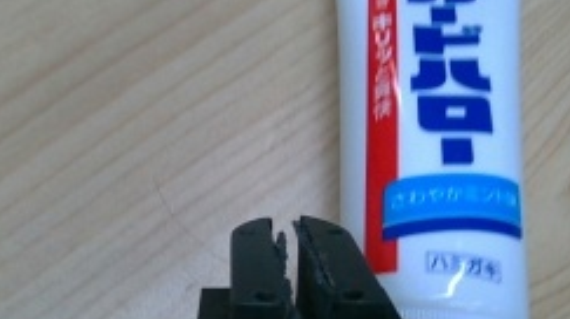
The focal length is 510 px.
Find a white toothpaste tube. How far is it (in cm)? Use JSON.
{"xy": [428, 3], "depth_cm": 13.9}
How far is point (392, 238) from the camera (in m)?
0.106
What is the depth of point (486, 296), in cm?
10.1
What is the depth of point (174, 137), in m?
0.152
